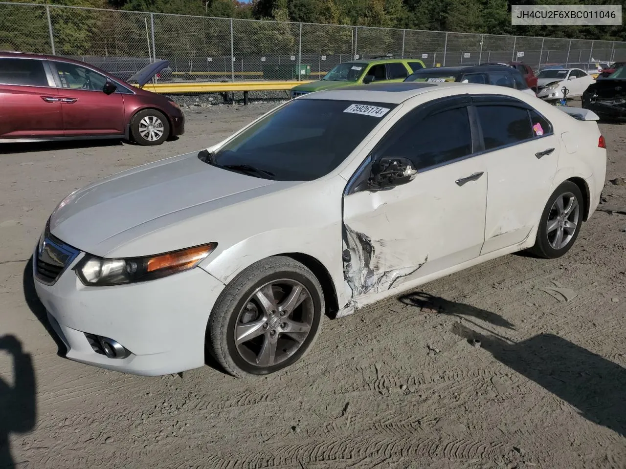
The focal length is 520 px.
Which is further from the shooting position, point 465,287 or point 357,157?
point 465,287

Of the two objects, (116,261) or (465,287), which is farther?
(465,287)

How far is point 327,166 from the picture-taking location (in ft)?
11.1

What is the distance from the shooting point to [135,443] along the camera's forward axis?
8.45 ft

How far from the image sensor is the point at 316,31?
70.0 ft

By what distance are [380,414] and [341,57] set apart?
2182cm

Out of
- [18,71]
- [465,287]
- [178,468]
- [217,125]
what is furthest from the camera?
[217,125]

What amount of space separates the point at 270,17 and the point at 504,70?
146 ft

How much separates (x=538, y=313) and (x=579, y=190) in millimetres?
1551

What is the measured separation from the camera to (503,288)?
427 centimetres

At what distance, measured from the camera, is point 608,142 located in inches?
446

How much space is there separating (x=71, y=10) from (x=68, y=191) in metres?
11.5

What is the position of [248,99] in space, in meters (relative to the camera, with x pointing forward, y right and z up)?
(18.91, -2.37, 4.95)

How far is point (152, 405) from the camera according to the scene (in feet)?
9.37

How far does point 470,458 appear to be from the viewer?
2486mm

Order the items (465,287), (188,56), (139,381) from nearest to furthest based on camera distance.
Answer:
(139,381), (465,287), (188,56)

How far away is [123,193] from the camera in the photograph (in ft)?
11.3

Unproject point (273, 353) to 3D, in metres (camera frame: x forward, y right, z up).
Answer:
(3.07, -0.24, -0.71)

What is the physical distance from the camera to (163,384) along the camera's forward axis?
3.04 m

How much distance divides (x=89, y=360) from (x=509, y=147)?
3.36 m

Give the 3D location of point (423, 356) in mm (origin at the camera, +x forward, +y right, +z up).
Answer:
(3328, 711, -787)

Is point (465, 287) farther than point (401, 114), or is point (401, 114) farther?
point (465, 287)

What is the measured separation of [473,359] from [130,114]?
8.35 m
